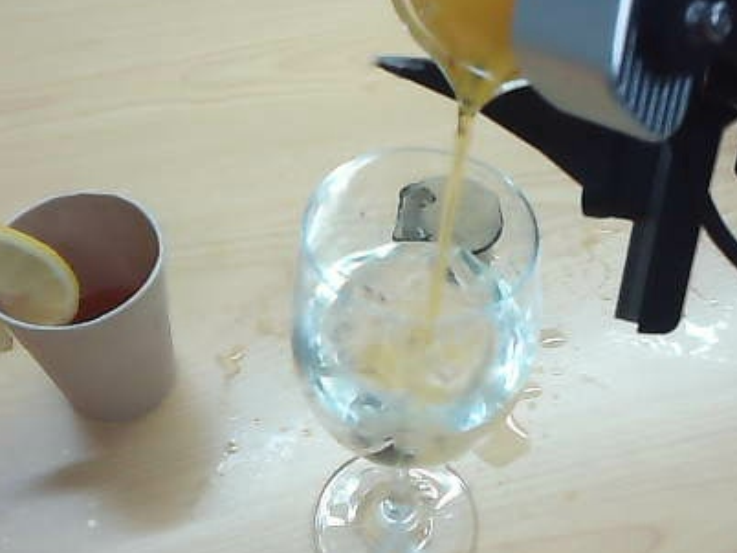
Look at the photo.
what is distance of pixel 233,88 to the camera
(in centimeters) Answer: 57.1 cm
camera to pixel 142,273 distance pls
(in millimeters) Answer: 396 mm
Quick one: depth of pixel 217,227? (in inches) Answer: 19.3 in
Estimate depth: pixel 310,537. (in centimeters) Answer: 37.3 cm
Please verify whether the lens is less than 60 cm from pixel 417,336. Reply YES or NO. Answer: YES
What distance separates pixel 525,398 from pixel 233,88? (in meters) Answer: 0.297 m
